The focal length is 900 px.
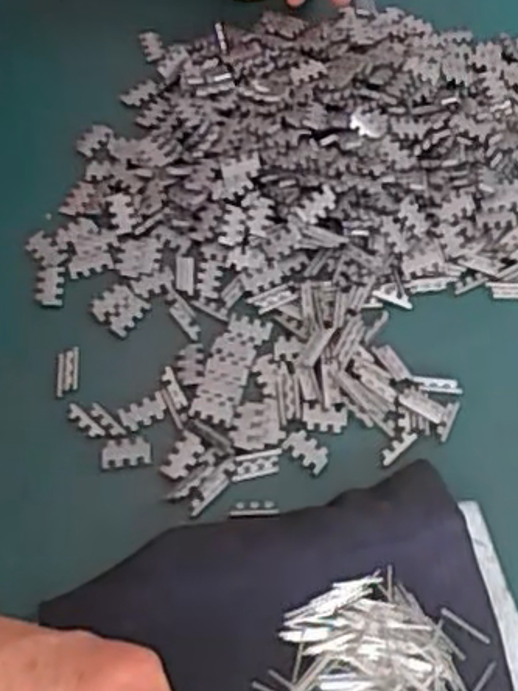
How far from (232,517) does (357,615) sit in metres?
0.068

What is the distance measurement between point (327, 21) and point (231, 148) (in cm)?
13.2

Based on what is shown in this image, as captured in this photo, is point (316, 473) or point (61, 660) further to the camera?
point (316, 473)

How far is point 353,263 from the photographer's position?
18.68 inches

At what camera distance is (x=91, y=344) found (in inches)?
18.11

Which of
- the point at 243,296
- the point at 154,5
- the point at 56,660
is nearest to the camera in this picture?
the point at 56,660

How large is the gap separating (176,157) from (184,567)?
8.33 inches

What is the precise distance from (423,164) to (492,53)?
118 mm

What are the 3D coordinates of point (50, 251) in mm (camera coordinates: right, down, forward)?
(-109, -51, 478)

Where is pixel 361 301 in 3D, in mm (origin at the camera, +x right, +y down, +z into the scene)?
(54, -24, 471)

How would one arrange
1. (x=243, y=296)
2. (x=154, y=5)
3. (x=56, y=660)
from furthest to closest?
(x=154, y=5)
(x=243, y=296)
(x=56, y=660)

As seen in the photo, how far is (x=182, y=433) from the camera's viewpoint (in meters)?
0.441

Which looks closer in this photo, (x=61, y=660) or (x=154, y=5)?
(x=61, y=660)

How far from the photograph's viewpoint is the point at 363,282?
0.473m

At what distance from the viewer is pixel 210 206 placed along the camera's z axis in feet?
1.584

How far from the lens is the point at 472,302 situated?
479 mm

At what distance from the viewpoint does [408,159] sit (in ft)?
1.585

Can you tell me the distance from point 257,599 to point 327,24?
0.342m

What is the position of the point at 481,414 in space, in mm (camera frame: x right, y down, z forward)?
(110, 32, 451)

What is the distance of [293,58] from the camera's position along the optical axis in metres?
0.523

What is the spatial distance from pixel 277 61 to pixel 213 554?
282 millimetres

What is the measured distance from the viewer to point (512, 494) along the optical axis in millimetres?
438
